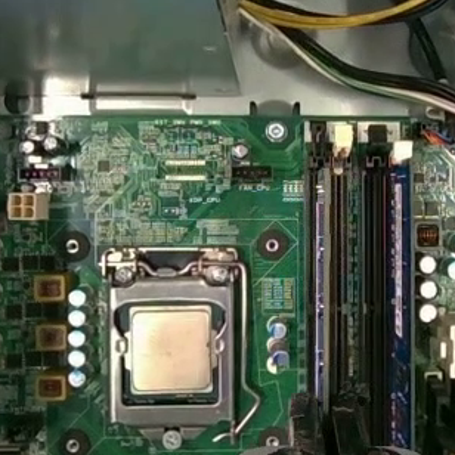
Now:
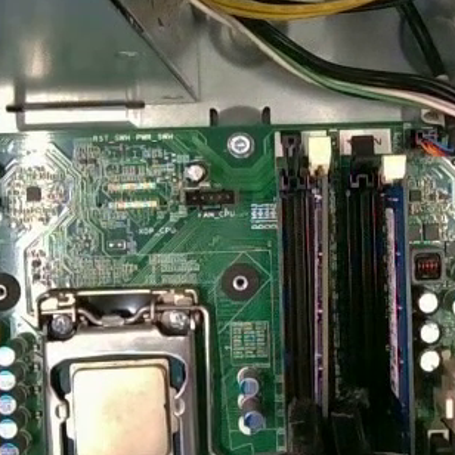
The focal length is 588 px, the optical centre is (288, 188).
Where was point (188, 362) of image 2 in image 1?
[227, 309]
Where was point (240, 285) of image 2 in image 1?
[271, 247]
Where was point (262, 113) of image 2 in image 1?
[293, 106]
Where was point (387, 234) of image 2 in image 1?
[396, 205]
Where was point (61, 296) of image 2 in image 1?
[124, 251]
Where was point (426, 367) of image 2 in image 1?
[424, 318]
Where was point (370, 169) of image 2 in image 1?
[383, 152]
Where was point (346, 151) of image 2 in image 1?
[363, 139]
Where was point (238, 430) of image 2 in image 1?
[266, 369]
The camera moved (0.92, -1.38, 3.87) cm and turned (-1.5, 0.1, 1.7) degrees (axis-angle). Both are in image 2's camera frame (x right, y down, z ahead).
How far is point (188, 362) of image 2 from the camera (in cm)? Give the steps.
In image 1: (227, 309)
Lens distortion: small
Corrected for the turn = (227, 309) rotated by (1.5, -0.1, -1.7) degrees = (230, 295)
Disparity in y = 295 - 362 = -67 px
Pixels from centre = 295 - 188 = 107 px
Depth = (focal length * move down - pixels from centre * move ahead) / disparity = (588 * (-1.38) - 107 * 3.87) / (-67) = (-811.44 - 414.09) / (-67) = -1225.53 / (-67) = 18.3 cm
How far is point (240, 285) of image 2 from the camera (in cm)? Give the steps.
In image 1: (271, 247)
Lens distortion: small
Corrected for the turn = (271, 247) rotated by (1.5, -0.1, -1.7) degrees = (272, 232)
Disparity in y = 232 - 285 = -53 px
Pixels from centre = 232 - 188 = 44 px
Depth = (focal length * move down - pixels from centre * move ahead) / disparity = (588 * (-1.38) - 44 * 3.87) / (-53) = (-811.44 - 170.28) / (-53) = -981.72 / (-53) = 18.5 cm
